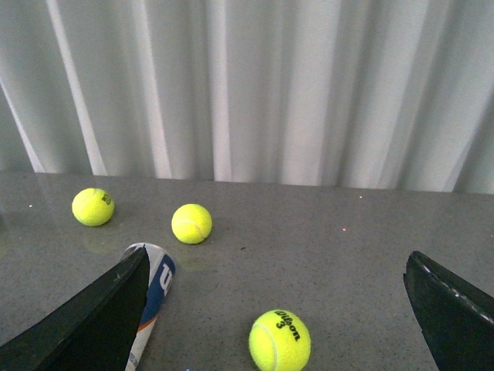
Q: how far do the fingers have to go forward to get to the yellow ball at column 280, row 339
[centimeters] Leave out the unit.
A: 12.2
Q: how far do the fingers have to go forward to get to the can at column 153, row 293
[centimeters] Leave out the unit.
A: 19.1
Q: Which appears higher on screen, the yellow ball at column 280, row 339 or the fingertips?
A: the fingertips
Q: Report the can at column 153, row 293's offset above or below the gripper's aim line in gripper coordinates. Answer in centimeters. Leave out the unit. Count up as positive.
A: -23.5
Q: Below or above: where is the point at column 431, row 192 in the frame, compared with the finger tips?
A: above
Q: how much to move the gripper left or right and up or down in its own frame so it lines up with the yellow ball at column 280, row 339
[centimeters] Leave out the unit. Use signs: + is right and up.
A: [2.6, -22.6]
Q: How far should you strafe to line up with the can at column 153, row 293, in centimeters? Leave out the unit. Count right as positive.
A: -12.6
